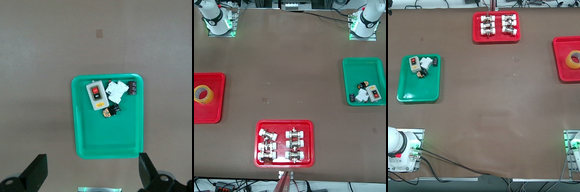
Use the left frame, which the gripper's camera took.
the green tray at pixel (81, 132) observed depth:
62.2 centimetres
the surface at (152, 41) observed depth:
55.5 centimetres
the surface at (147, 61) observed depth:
56.7 centimetres
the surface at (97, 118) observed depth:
61.6 centimetres
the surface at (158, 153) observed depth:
62.3 centimetres
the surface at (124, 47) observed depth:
56.6 centimetres
